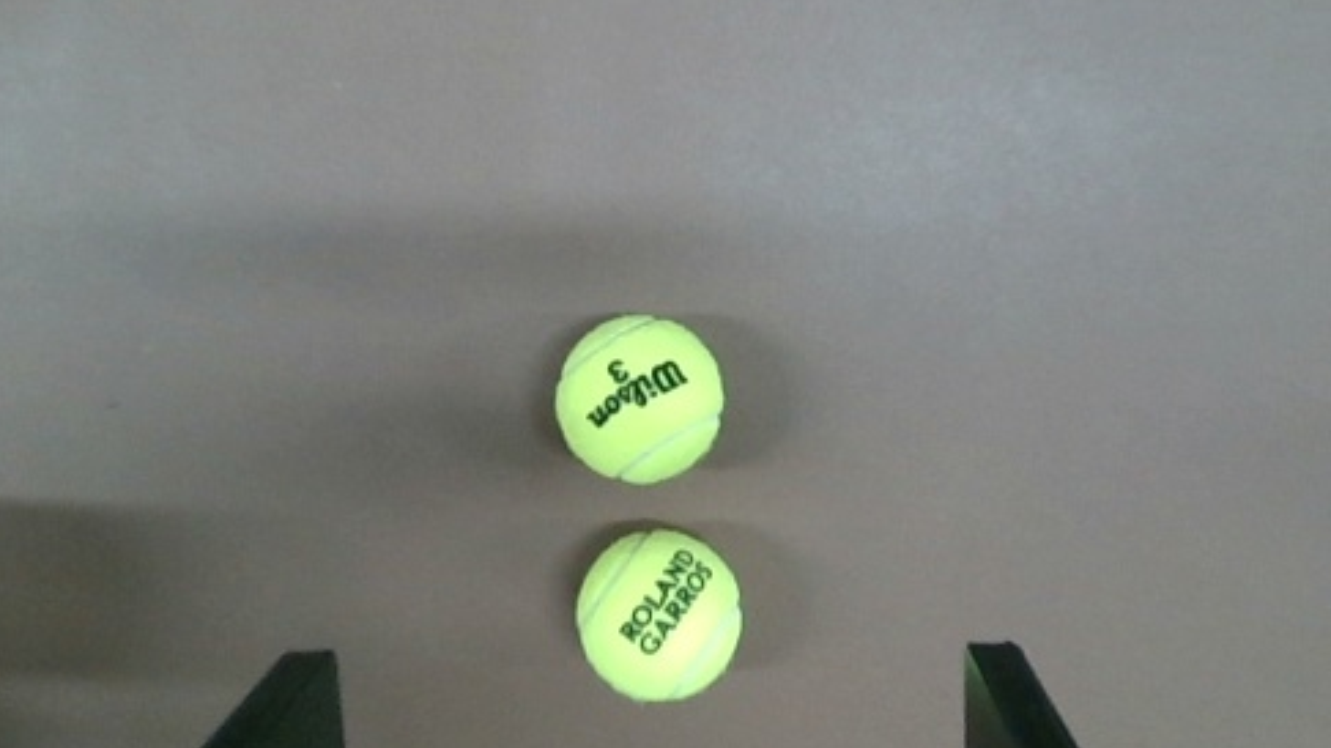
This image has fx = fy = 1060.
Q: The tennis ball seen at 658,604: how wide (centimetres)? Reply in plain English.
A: The estimated width of the tennis ball seen at 658,604 is 6.8cm.
